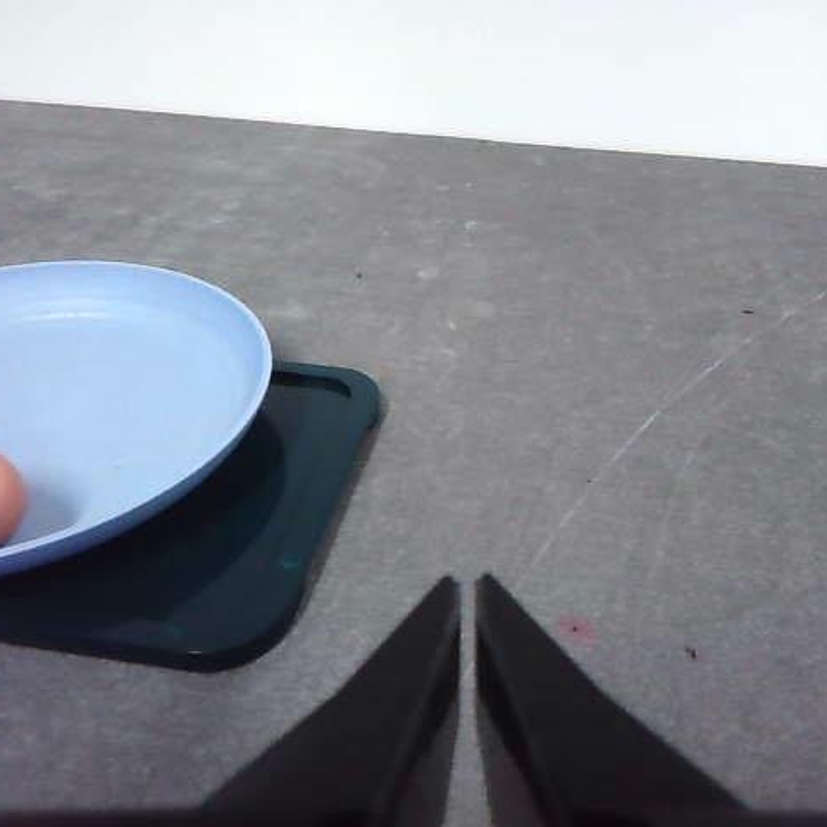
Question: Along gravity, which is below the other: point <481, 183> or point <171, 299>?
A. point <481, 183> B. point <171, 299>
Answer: A.

